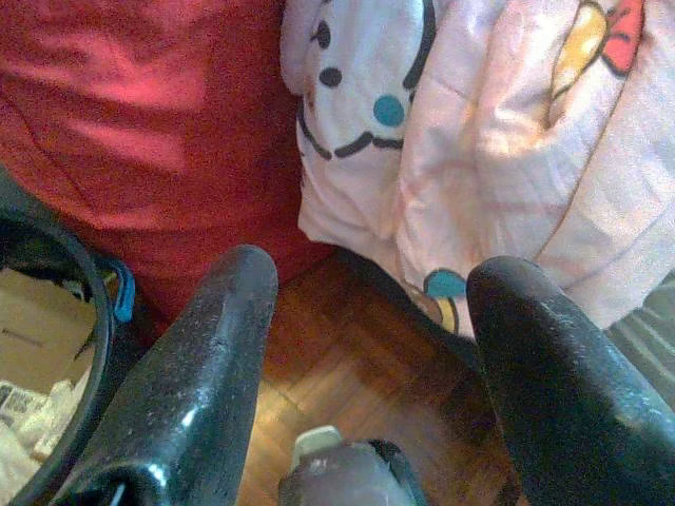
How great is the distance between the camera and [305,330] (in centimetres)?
64.2

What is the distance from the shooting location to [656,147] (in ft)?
0.802

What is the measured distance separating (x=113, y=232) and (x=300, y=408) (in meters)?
0.342

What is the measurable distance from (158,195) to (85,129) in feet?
0.315

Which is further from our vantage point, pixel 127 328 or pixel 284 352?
pixel 284 352

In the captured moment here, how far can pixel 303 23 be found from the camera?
0.363 m

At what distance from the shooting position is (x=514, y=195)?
0.277 metres

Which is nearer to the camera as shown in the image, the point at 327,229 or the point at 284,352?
the point at 327,229

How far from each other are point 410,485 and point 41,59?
1.118ft

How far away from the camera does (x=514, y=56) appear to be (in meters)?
0.267

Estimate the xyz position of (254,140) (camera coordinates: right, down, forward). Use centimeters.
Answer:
(-8.6, -11.7, 45.6)

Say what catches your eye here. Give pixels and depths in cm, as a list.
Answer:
- wooden floor (348, 368): 61.9 cm

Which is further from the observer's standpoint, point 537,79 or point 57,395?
point 57,395

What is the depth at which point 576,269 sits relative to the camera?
0.283m

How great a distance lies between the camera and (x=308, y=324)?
64.7 centimetres

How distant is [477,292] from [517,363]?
24 mm

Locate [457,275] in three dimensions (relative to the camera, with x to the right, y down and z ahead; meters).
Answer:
(0.103, 0.021, 0.358)

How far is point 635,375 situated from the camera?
61mm
